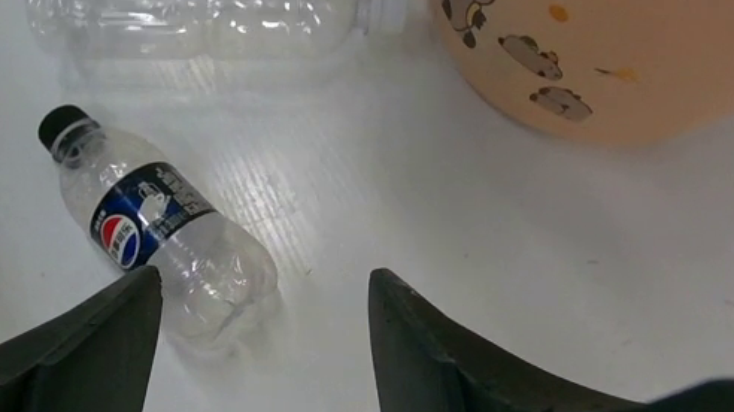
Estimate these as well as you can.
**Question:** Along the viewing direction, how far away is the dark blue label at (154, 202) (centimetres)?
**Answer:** 28 cm

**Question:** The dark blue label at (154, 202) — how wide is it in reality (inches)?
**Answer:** 2 in

